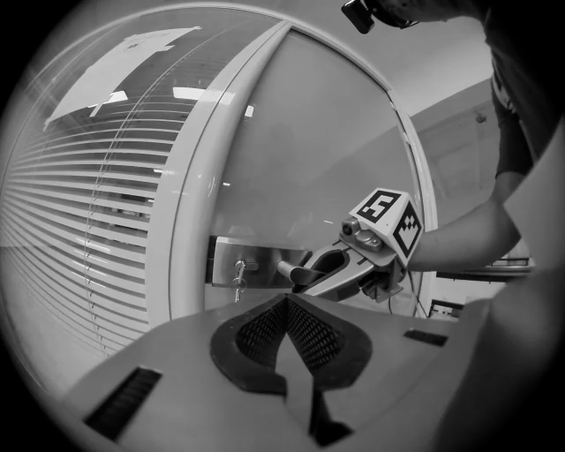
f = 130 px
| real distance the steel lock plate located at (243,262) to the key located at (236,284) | 3 cm |
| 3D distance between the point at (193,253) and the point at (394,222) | 22 cm |
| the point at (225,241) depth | 17 cm |
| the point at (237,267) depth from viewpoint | 18 cm |
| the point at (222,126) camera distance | 15 cm |
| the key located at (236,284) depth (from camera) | 18 cm |
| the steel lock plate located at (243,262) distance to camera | 18 cm |
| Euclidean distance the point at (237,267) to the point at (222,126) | 20 cm |
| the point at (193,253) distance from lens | 13 cm |
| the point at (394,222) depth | 12 cm |
